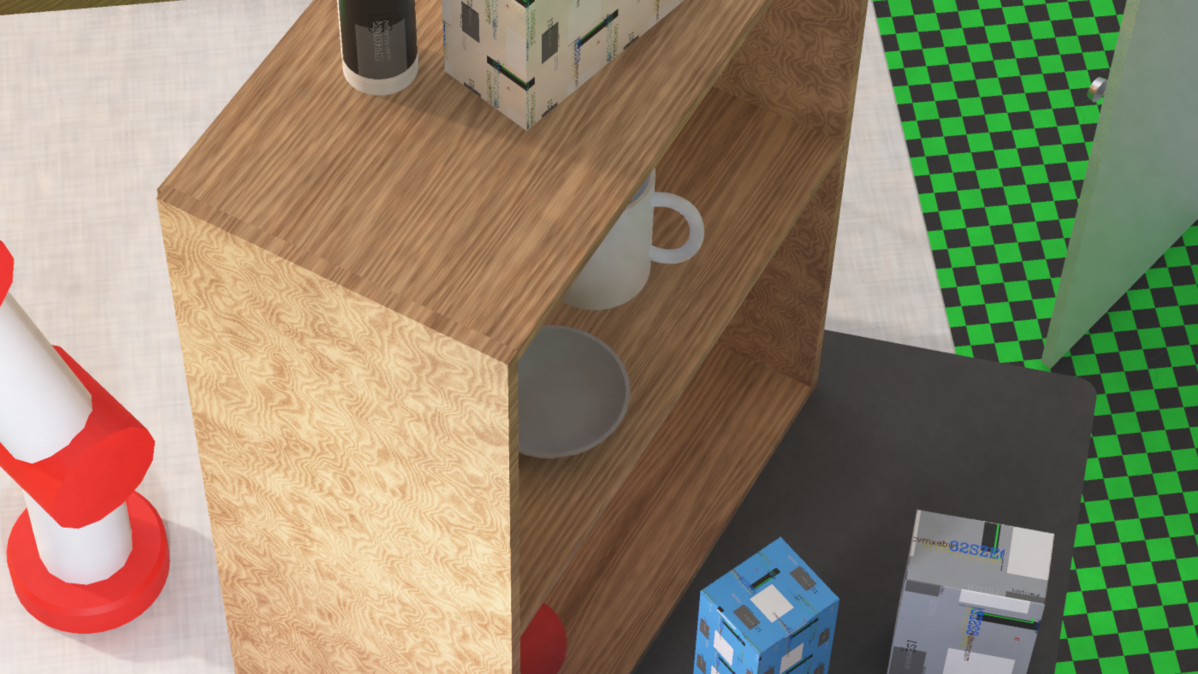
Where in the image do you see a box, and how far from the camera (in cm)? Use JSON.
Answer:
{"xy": [969, 597], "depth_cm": 218.4}

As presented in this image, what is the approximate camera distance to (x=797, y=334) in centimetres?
241.6

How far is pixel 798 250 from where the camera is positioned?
91.79 inches

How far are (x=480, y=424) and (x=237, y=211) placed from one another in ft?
0.616

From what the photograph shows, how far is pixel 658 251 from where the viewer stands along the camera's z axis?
210.9 cm

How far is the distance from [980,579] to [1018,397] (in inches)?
12.75

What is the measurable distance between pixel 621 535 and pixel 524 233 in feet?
2.165

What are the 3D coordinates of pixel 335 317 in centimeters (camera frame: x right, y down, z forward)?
(-15.3, -1.1, 176.4)

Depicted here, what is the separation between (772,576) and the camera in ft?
7.011

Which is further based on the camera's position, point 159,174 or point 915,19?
point 915,19

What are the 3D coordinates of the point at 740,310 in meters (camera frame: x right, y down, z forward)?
(0.113, -0.021, 2.433)

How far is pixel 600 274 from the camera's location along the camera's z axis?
2.082m

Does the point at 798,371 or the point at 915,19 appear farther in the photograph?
the point at 915,19

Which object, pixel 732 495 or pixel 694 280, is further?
pixel 732 495

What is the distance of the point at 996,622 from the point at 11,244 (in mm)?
900

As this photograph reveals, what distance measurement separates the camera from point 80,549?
7.470ft

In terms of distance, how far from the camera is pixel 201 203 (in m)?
1.766

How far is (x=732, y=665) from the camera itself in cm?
215.3
